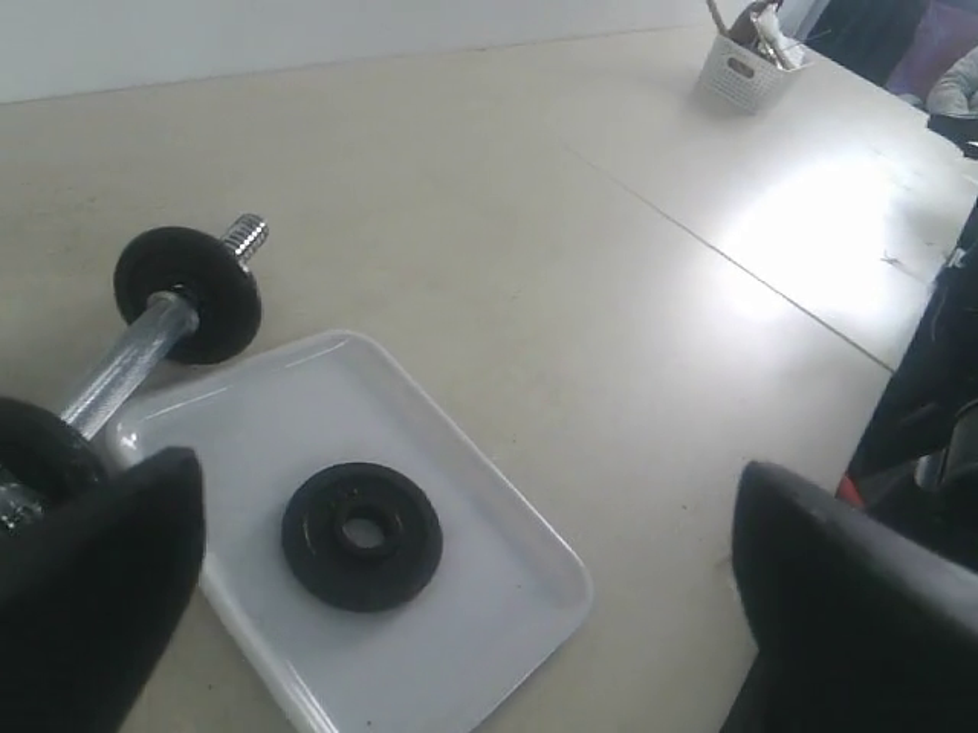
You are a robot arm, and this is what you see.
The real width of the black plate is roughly 91 mm.
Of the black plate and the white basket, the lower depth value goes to the black plate.
